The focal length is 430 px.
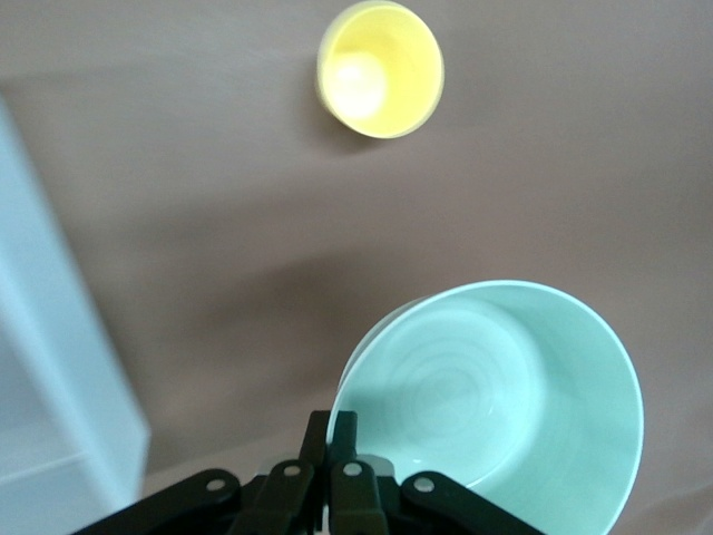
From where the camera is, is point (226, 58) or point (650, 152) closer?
point (226, 58)

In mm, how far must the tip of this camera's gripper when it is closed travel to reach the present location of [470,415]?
67

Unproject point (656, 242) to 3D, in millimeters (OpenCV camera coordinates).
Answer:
(322, -32, 464)

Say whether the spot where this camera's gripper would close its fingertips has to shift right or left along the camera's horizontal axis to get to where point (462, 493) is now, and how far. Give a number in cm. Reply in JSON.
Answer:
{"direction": "right", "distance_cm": 3.6}

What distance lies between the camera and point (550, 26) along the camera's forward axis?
363 mm

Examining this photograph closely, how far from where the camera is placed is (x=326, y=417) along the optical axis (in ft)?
0.500

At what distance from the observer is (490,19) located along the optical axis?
0.350 m

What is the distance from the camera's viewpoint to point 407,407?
0.621 ft

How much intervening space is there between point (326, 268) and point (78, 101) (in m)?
0.218

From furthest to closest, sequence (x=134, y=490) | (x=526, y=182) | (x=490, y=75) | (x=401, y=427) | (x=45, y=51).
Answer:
1. (x=526, y=182)
2. (x=490, y=75)
3. (x=134, y=490)
4. (x=45, y=51)
5. (x=401, y=427)

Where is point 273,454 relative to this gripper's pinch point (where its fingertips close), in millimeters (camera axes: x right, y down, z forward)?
(-75, 117, 261)

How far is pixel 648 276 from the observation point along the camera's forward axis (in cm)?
47.6

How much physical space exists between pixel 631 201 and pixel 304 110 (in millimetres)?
341

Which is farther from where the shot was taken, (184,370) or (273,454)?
(273,454)

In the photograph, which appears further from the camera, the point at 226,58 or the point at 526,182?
the point at 526,182

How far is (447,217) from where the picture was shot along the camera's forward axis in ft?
1.291

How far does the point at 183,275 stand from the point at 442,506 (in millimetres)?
304

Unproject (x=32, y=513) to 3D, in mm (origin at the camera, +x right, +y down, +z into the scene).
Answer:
(-255, 188, 335)

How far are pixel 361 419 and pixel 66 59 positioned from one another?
0.305 meters

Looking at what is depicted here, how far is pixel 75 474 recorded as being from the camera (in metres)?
0.364

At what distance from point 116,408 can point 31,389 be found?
83mm

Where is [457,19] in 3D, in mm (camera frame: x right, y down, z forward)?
(78, -203, 344)

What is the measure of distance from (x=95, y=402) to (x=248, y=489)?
0.233 m

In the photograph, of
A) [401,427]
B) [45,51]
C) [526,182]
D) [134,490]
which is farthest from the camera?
[526,182]

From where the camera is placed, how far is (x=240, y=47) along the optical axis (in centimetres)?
31.2

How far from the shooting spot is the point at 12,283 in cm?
23.5

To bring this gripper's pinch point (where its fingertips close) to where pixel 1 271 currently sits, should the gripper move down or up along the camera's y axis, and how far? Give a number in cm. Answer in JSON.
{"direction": "up", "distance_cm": 6.3}
